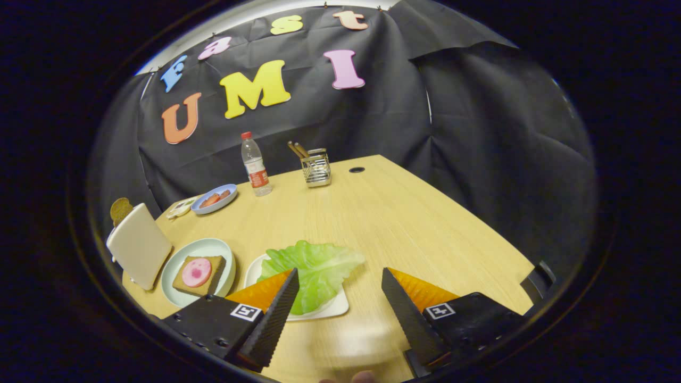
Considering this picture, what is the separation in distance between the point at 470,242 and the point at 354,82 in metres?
0.89

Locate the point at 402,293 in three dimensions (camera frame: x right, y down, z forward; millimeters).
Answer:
(39, 78, 93)

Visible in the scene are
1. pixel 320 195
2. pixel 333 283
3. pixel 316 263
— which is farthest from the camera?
pixel 320 195

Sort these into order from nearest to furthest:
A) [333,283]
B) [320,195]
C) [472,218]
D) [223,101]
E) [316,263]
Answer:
[333,283], [316,263], [472,218], [320,195], [223,101]

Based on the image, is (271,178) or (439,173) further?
(439,173)

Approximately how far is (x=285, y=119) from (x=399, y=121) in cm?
57.8

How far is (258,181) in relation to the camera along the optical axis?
51.1 centimetres

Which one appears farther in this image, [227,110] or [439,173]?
[439,173]

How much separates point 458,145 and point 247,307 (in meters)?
0.89

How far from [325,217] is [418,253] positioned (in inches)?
8.14

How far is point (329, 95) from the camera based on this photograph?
70.8 cm

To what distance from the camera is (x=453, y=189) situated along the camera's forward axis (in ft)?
2.51

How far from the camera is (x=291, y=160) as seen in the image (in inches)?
32.27

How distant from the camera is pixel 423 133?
0.81m

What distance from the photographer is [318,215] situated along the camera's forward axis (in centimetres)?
36.8

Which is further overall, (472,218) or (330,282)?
(472,218)

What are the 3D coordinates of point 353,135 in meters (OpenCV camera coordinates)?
(0.038, -0.346, 0.833)

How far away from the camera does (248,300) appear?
2.93 inches

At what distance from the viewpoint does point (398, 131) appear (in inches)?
32.44

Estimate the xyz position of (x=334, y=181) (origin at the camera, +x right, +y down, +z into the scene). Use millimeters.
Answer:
(-36, -49, 556)

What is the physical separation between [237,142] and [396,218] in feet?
2.72

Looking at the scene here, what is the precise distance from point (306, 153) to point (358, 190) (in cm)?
19.0

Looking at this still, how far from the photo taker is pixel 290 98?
2.223 ft
